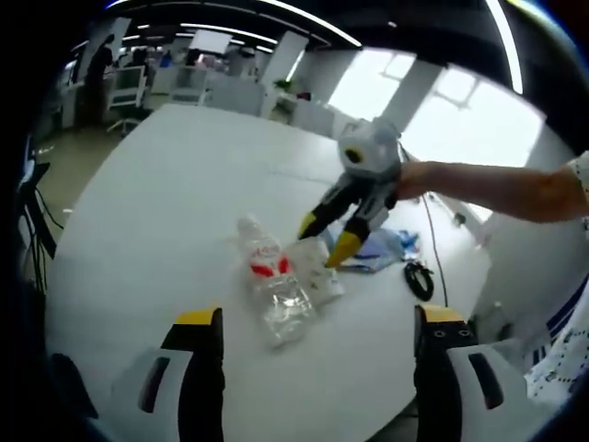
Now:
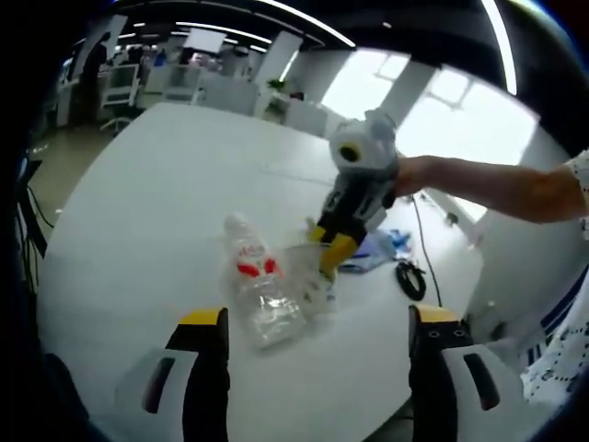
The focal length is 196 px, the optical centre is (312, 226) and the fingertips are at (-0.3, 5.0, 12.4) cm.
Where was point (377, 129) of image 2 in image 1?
[380, 135]
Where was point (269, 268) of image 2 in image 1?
[282, 268]
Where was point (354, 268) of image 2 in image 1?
[364, 268]
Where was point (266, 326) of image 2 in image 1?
[279, 325]
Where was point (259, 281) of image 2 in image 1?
[273, 281]
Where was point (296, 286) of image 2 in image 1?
[308, 286]
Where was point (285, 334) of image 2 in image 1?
[297, 333]
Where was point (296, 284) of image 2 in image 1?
[309, 284]
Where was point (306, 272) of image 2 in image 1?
[314, 271]
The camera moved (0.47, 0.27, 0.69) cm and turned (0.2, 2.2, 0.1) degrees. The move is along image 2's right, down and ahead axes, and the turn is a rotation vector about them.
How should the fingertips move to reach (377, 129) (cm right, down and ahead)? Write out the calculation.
Same point in image 1: (380, 135)
Lens distortion: too large to triangulate
Depth ≈ 19.3 cm
Right of the camera ≈ 7.3 cm
Down from the camera ≈ -11.0 cm
Offset = (right, down, depth) - fingertips = (7.3, -11.0, 19.3) - (-0.3, 5.0, 12.4) = (7.6, -16.0, 6.9) cm
Between the fingers? no
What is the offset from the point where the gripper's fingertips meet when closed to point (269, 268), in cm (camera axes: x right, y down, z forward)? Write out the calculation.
Same point in image 1: (282, 268)
Lens distortion: small
With the camera's turn undone = (282, 268) rotated by (-0.2, -2.2, -0.1) degrees = (274, 269)
Parallax in x = 274 - 269 = 5 px, too small to triangulate
Depth ≈ 20.7 cm
Right of the camera ≈ -4.8 cm
Down from the camera ≈ 4.6 cm
Offset = (right, down, depth) - fingertips = (-4.8, 4.6, 20.7) - (-0.3, 5.0, 12.4) = (-4.5, -0.4, 8.3) cm
Between the fingers? no
